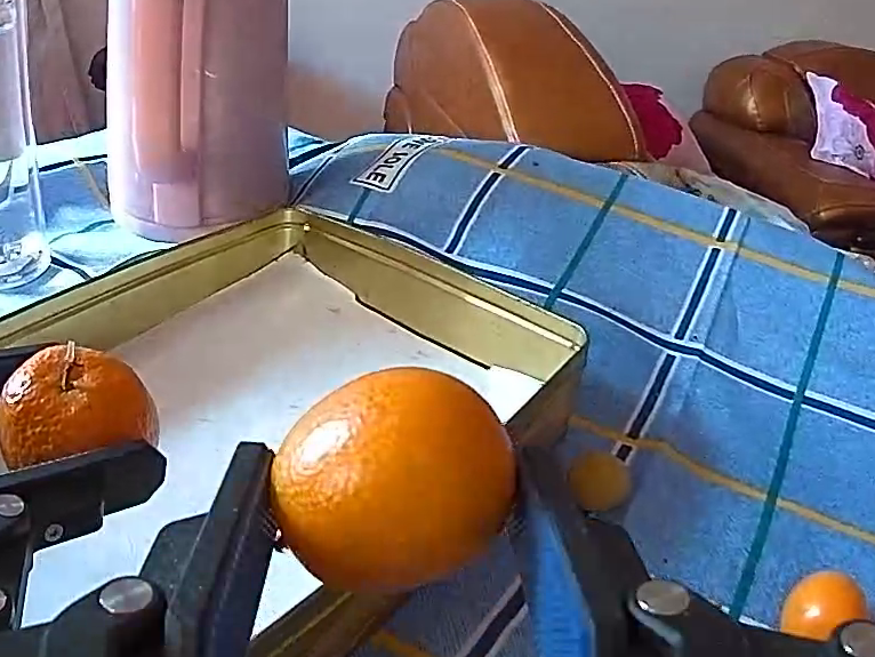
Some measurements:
How wide is the smooth orange at pixel 394,475, for grasping purposes?
The smooth orange at pixel 394,475: about 3.8cm.

Guess how far the blue checked cloth at pixel 731,315 is from the lens.
The blue checked cloth at pixel 731,315 sits about 37.1cm away.

Tell me the distance from the camera to the smooth orange at pixel 394,475.
I'd say 9.9cm.

